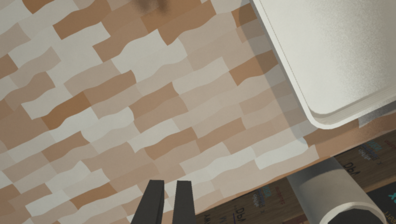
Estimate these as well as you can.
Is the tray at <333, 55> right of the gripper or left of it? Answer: right
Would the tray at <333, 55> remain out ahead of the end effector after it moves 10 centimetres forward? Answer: yes
